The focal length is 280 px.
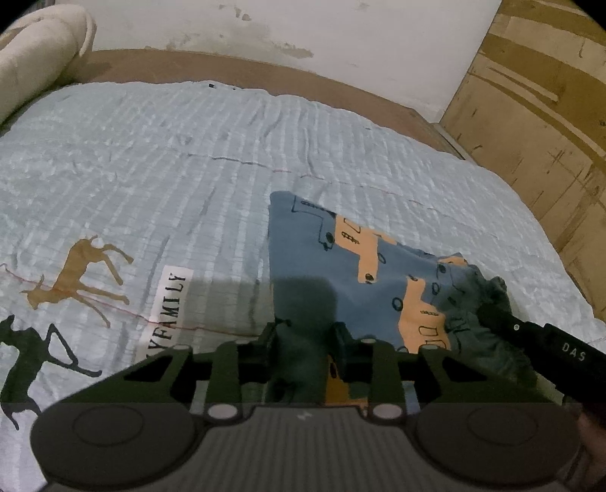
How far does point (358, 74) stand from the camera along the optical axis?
43.12 inches

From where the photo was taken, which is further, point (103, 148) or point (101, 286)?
point (103, 148)

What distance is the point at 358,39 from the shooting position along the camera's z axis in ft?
3.159

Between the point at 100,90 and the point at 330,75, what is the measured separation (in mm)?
1058

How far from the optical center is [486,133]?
912 millimetres

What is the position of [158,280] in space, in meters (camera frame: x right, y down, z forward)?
(-0.100, 0.012, 0.171)

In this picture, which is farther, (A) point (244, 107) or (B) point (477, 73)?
(B) point (477, 73)

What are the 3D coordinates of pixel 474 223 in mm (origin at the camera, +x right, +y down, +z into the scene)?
(276, -65, 397)

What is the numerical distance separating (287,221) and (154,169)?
170 mm

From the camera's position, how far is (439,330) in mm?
190

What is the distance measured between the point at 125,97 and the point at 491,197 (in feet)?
2.463

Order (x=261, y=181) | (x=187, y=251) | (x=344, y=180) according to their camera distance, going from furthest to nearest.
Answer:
(x=344, y=180) → (x=261, y=181) → (x=187, y=251)

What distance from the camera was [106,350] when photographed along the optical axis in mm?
125

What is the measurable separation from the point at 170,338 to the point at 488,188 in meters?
0.658

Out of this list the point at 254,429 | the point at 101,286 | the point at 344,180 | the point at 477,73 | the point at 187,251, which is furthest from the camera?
the point at 477,73

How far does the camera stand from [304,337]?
150 millimetres

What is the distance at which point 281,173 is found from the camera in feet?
1.019

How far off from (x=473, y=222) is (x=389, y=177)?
0.164 metres

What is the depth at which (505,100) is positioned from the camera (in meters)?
0.783

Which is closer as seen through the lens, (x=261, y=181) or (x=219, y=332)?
(x=219, y=332)

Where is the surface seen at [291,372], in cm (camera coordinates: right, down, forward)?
(-0.8, 5.6, 13.6)

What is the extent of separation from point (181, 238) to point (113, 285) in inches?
2.62

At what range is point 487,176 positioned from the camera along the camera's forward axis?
57.3cm
